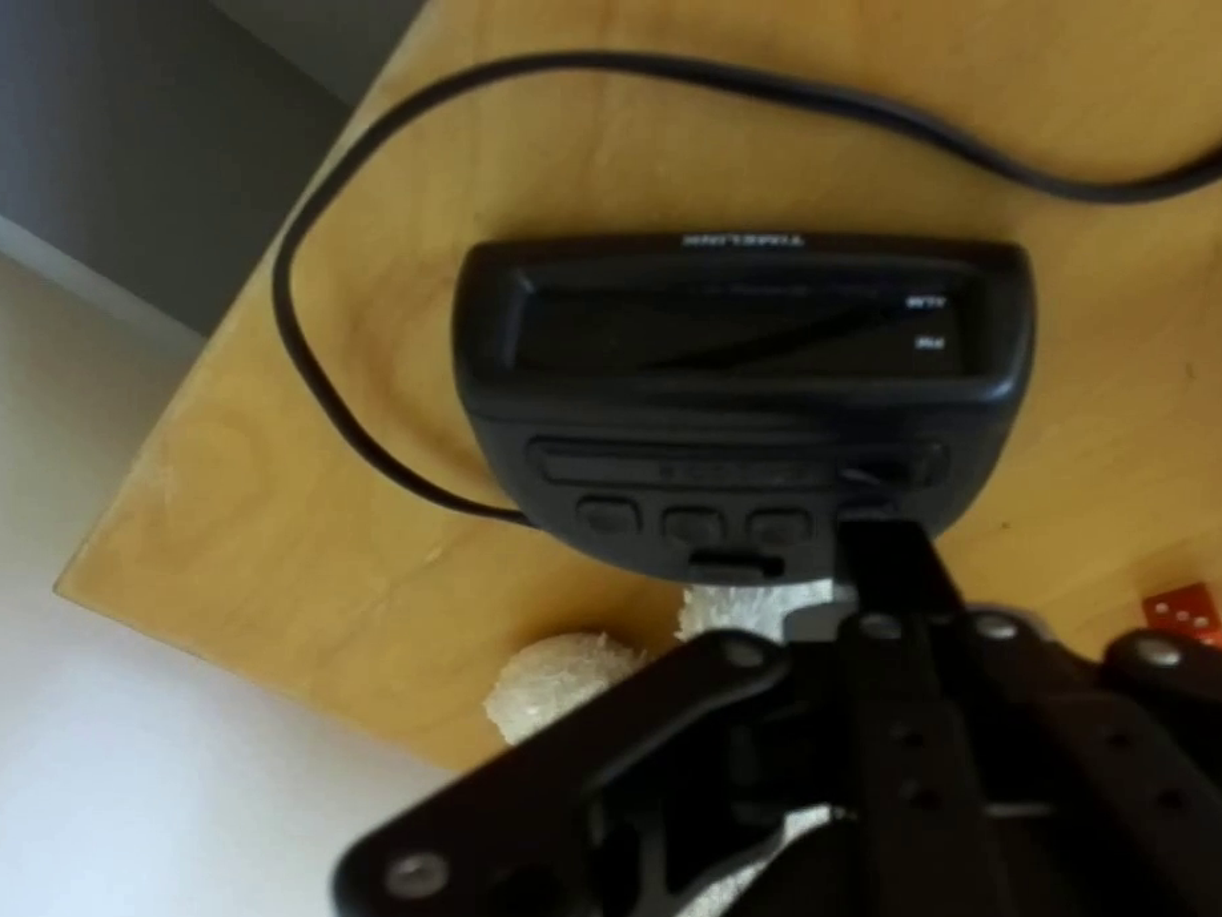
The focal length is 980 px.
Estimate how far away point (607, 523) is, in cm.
17.9
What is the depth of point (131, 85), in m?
0.328
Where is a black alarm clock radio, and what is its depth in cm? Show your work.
Location: (700, 414)
Opposite edges: (463, 409), (1018, 409)
Span in the image = 1018 - 463 = 555 px
Real span ≈ 9.2 cm
Depth = focal length · real span / span in the image = 980 · 9.2 / 555 = 16.2 cm
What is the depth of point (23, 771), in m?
0.305
